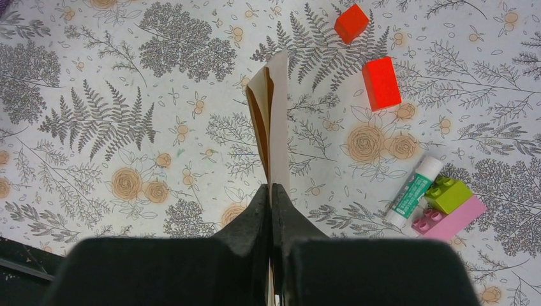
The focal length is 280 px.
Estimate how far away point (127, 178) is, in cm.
33.8
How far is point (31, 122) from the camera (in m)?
0.350
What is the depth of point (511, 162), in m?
0.294
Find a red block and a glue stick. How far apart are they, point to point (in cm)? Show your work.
Red block: pixel (378, 70), depth ≈ 28.3 cm
Glue stick: pixel (427, 171), depth ≈ 28.6 cm
Gap in the image plane ≈ 11.7 cm
Depth gap = 28.6 − 28.3 = 0.3 cm
Total distance = √(gap in the image plane² + depth gap²) = √(11.7² + 0.3²) = 11.7 cm
